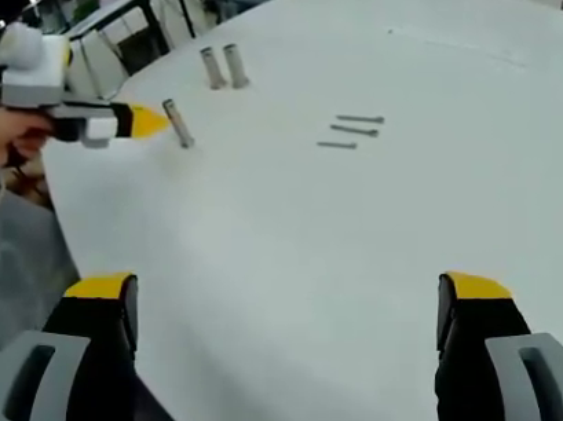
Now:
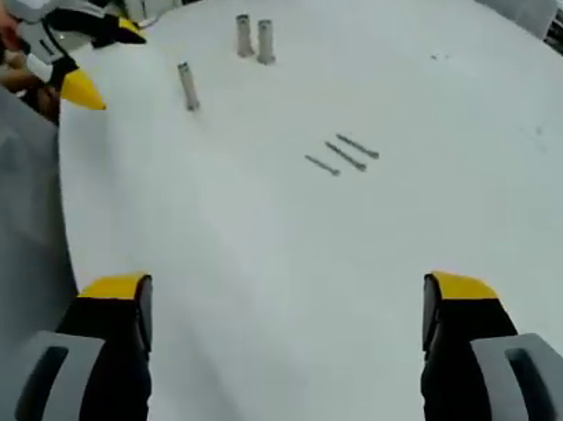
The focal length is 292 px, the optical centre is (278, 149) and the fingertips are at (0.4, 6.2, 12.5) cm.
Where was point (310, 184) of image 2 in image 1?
[332, 164]
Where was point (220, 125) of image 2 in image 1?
[219, 150]
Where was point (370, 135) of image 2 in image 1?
[367, 106]
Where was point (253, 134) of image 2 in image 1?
[257, 144]
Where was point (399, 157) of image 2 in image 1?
[401, 116]
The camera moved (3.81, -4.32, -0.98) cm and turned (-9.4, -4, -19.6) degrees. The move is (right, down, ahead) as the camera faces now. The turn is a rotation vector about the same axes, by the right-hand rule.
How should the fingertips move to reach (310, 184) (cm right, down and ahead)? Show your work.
Same point in image 1: (332, 164)
Lens distortion: small
With the camera's turn undone = (332, 164) rotated by (9.4, 4, 19.6) degrees = (353, 138)
Disparity in y = 138 - 184 = -46 px
Pixels from centre = 138 - 149 = -11 px
Depth = (focal length × move down - pixels from centre × move ahead) / disparity = (292 × (-4.32) - (-11) × (-0.98)) / (-46) = (-1261.44 - 10.78) / (-46) = -1272.22 / (-46) = 27.7 cm
Right of the camera = (x - centre x) × depth / focal length = (310 - 278) × 27.7 / 292 = 3.0 cm
Down from the camera = (y - centre y) × depth / focal length = (184 - 149) × 27.7 / 292 = 3.3 cm
From the fingertips = (right, down, depth) - fingertips = (3.0, 3.3, 27.7) - (0.4, 6.2, 12.5) = (2.6, -2.9, 15.2) cm
If I closed now, would that point be between the fingertips? no
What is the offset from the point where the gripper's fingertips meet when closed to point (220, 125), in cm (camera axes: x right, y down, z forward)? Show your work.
Same point in image 1: (219, 150)
Lens distortion: small
With the camera's turn undone = (219, 150) rotated by (9.4, 4, 19.6) degrees = (250, 86)
Disparity in y = 86 - 125 = -39 px
Pixels from centre = 86 - 149 = -63 px
Depth = (focal length × move down - pixels from centre × move ahead) / disparity = (292 × (-4.32) - (-63) × (-0.98)) / (-39) = (-1261.44 - 61.74) / (-39) = -1323.18 / (-39) = 33.9 cm
Right of the camera = (x - centre x) × depth / focal length = (220 - 278) × 33.9 / 292 = -6.7 cm
Down from the camera = (y - centre y) × depth / focal length = (125 - 149) × 33.9 / 292 = -2.8 cm
From the fingertips = (right, down, depth) - fingertips = (-6.7, -2.8, 33.9) - (0.4, 6.2, 12.5) = (-7.1, -9.0, 21.4) cm
If I closed now, would that point be between the fingertips? no
